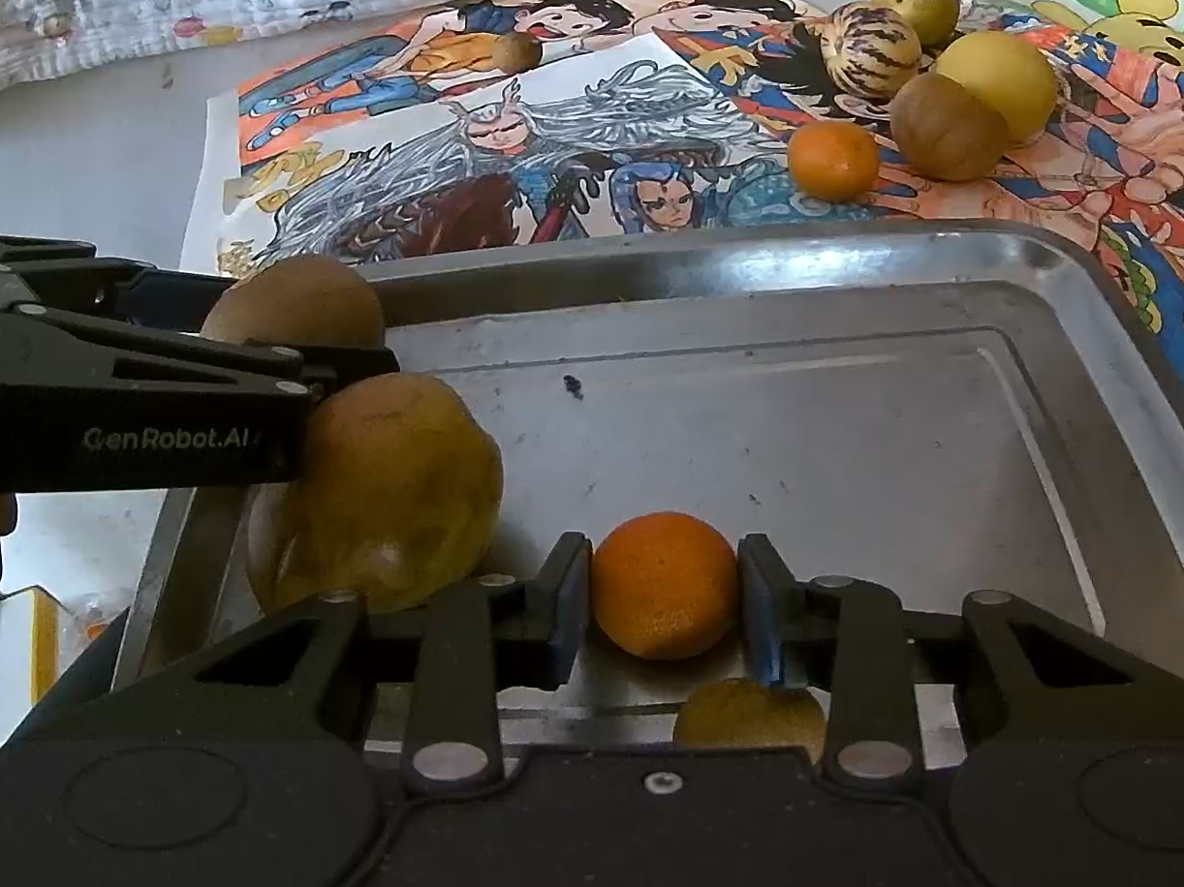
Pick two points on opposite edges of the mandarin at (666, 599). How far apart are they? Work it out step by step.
Actual size ≈ 2.9 cm
Endpoints: (666, 511), (666, 662)
Size in pixels = 662 - 511 = 151 px
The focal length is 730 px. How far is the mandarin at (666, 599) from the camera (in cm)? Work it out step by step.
Distance from the camera = focal length * actual size / size in pixels = 730 * 2.9 / 151 = 14.0 cm
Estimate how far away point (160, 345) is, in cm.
12.0
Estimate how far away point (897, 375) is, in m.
0.212
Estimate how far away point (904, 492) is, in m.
0.184
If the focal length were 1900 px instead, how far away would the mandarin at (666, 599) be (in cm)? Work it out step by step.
Distance from the camera = focal length * actual size / size in pixels = 1900 * 2.9 / 151 = 36.5 cm
